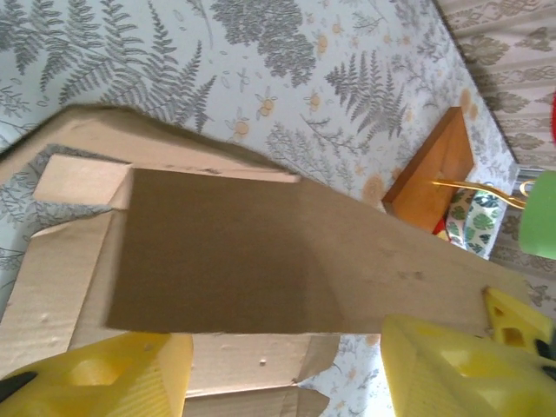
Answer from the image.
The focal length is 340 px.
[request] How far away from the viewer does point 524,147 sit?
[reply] 71.1 centimetres from the camera.
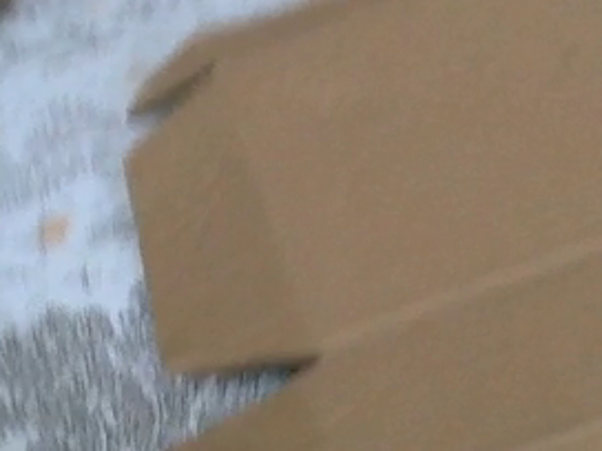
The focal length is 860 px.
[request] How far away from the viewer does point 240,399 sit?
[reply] 24.4 centimetres from the camera.
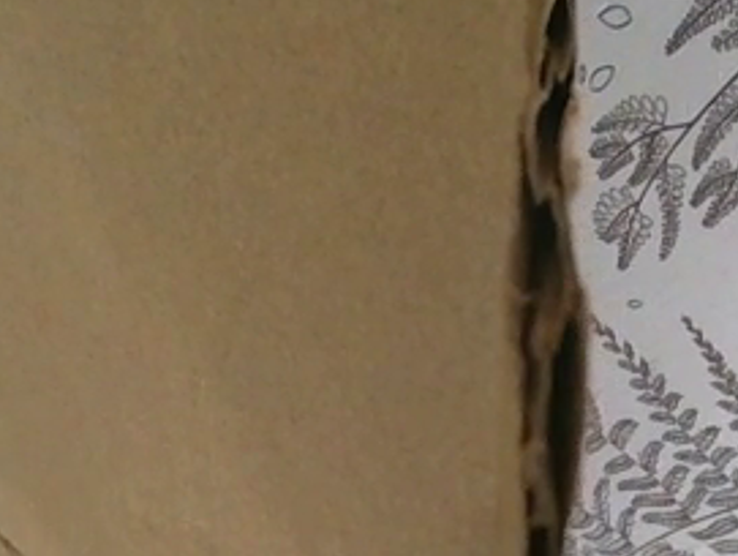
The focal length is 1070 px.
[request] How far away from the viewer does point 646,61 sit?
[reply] 13.9 centimetres from the camera.
